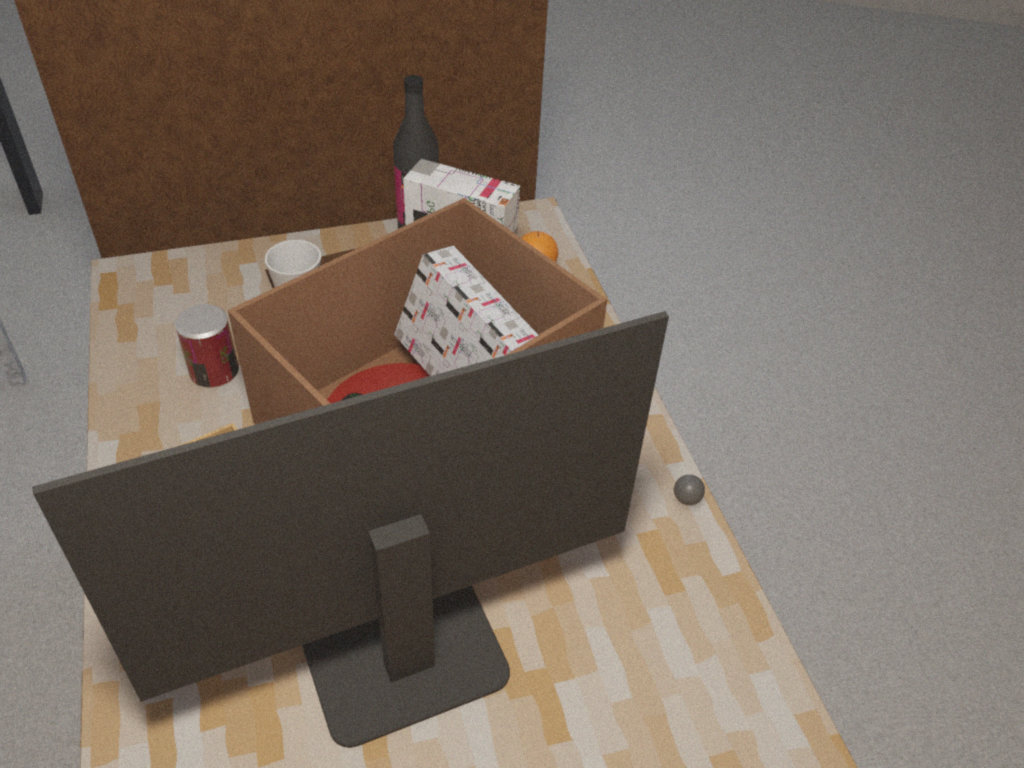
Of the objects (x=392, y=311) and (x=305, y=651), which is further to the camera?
(x=392, y=311)

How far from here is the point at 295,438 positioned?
0.821 metres

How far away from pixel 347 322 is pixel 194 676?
57.7cm

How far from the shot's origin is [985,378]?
2.699 meters

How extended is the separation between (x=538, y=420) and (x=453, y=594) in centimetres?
36.8

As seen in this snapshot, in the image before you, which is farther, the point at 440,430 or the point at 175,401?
the point at 175,401

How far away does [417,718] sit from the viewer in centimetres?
110.1

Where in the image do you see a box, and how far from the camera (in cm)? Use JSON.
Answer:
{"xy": [457, 316], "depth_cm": 133.8}

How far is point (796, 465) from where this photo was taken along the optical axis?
8.045 feet

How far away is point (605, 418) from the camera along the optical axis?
0.988 m

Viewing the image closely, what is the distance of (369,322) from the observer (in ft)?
4.756

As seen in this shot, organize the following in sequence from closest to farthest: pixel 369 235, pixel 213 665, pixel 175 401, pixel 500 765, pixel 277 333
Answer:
pixel 213 665
pixel 500 765
pixel 277 333
pixel 175 401
pixel 369 235

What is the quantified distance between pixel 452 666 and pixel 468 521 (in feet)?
0.767

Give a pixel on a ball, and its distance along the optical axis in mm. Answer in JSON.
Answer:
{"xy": [689, 489], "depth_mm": 1310}

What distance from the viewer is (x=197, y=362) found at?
1.416 m

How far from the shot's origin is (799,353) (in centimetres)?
274.1

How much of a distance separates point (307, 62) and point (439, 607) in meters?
0.987

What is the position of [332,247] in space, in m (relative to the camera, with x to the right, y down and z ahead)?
(-0.317, -0.241, 1.705)

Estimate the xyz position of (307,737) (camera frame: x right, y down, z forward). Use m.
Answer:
(-0.231, 0.399, 1.090)
